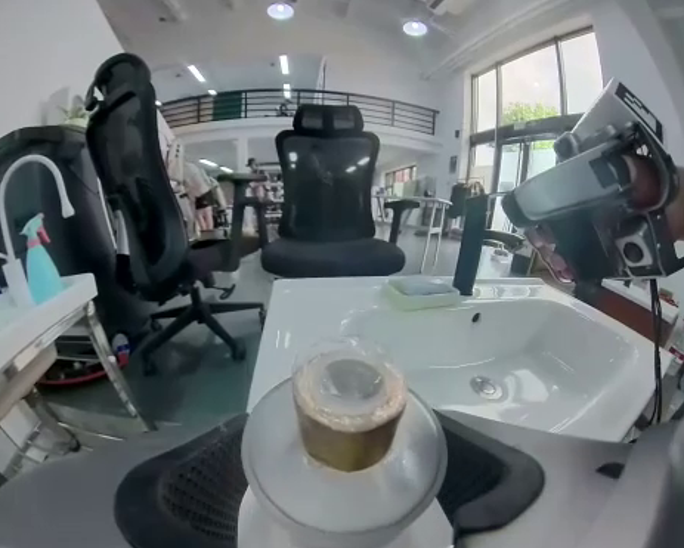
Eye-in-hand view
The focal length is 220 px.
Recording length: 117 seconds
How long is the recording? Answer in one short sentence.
The recording is 117 seconds long.

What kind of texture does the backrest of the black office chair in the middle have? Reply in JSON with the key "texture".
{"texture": "mesh"}

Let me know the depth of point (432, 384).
It's 32.6 centimeters away.

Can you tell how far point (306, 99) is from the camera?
467.4 centimeters, roughly.

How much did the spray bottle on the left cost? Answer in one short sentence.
I can't tell from the photo what the spray bottle cost.

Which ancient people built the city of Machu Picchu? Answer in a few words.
The Inca

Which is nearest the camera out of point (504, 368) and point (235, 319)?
I'd say point (504, 368).

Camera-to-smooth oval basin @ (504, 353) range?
Approximately 39.6 centimeters.

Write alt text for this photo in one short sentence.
A wide-angle view of a bright indoor space with a white sink, black office chairs and tall windows.

